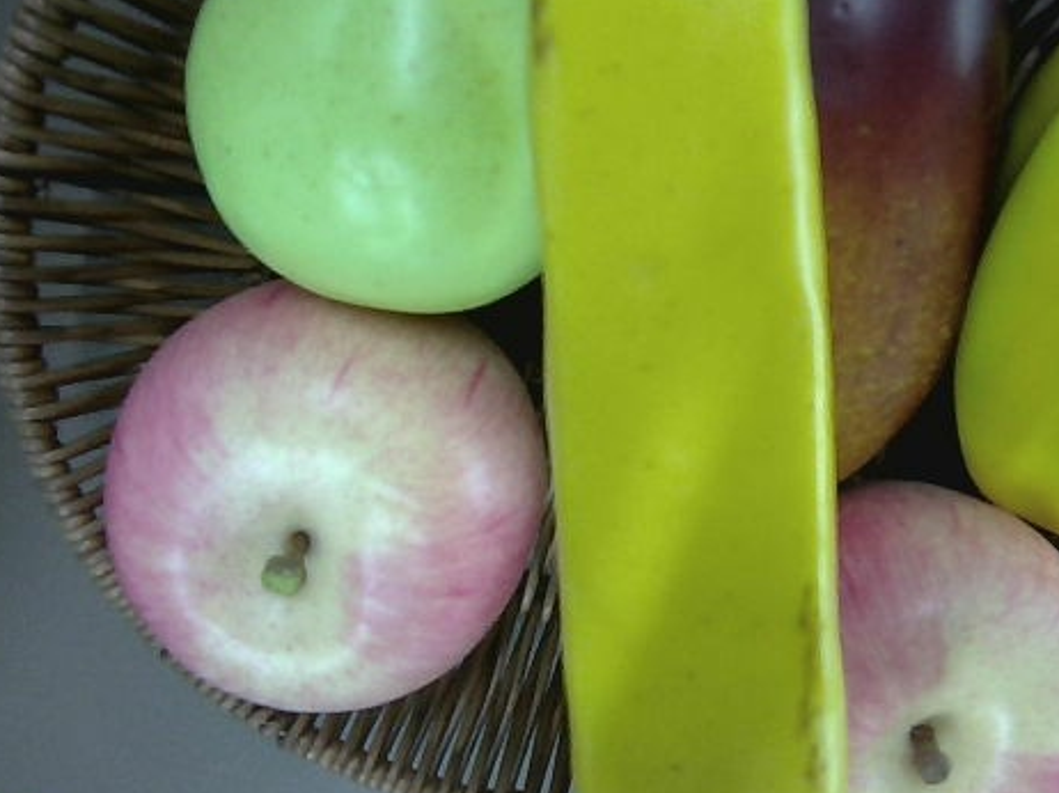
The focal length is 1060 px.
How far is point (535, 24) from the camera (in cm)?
12.9
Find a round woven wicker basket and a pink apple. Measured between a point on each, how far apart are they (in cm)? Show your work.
Round woven wicker basket: at (106, 246), depth ≈ 22.8 cm
Pink apple: at (324, 498), depth ≈ 19.0 cm
Gap across the image ≈ 7.8 cm
Depth gap = 22.8 - 19.0 = 3.8 cm
Distance = √(gap across the image² + depth gap²) = √(7.8² + 3.8²) = 8.7 cm
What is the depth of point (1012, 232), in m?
0.189
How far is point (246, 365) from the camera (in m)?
0.190
